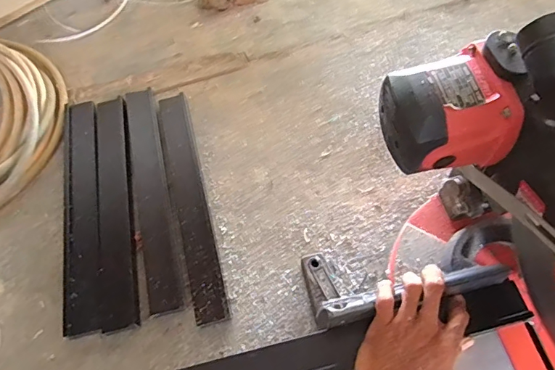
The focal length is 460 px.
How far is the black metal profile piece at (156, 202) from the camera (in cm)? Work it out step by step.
Edge pixels: (135, 91), (167, 311)
Real size ~ 33.2 cm
Size in the image = sqrt((167 - 135)**2 + (311 - 91)**2) = 222 px
Distance = focal length * real size / size in the image = 460 * 33.2 / 222 = 68.8 cm
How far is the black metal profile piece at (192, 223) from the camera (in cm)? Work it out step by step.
Edge pixels: (167, 98), (213, 322)
Real size ~ 33.8 cm
Size in the image = sqrt((213 - 167)**2 + (322 - 98)**2) = 229 px
Distance = focal length * real size / size in the image = 460 * 33.8 / 229 = 67.9 cm
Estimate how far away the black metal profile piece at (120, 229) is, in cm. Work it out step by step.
Edge pixels: (116, 99), (119, 329)
Real size ~ 34.0 cm
Size in the image = sqrt((119 - 116)**2 + (329 - 99)**2) = 230 px
Distance = focal length * real size / size in the image = 460 * 34.0 / 230 = 68.0 cm
